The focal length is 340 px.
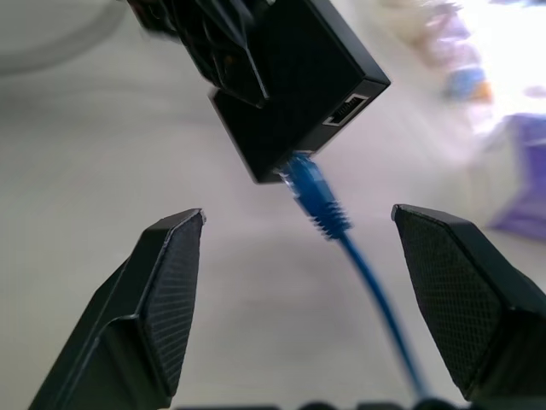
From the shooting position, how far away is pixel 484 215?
29.6 cm

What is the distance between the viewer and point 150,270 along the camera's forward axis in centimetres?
6.7

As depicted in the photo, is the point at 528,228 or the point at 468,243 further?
the point at 528,228

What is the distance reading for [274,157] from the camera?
0.14m

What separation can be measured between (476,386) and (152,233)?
0.244ft

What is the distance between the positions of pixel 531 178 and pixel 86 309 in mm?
309

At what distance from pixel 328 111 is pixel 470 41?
18.31 inches

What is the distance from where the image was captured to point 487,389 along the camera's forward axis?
0.208 ft

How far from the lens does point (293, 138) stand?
5.10 inches

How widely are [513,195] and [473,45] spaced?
29.2 cm

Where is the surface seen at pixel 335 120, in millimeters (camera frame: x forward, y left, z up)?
(125, -25, 31)

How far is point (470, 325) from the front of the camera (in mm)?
66

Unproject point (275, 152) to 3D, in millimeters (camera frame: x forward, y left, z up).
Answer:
(135, -3, 21)

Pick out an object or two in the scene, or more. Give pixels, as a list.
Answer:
- blue Ethernet cable (320, 200)

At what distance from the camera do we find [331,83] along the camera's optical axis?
0.383 feet

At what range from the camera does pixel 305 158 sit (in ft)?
0.45

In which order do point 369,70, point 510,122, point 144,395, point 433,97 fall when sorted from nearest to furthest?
1. point 144,395
2. point 369,70
3. point 510,122
4. point 433,97

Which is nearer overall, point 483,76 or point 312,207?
point 312,207
